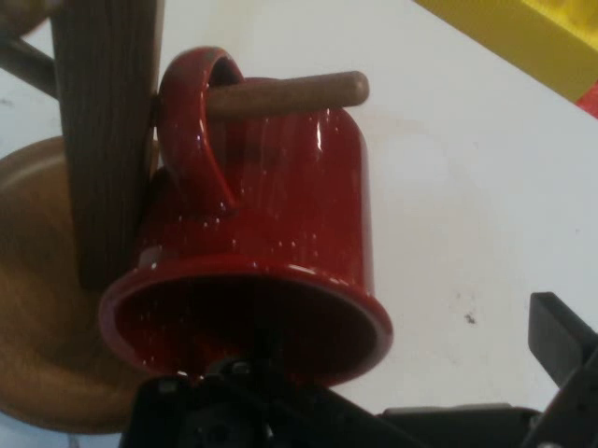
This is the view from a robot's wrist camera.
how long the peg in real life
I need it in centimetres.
4.4
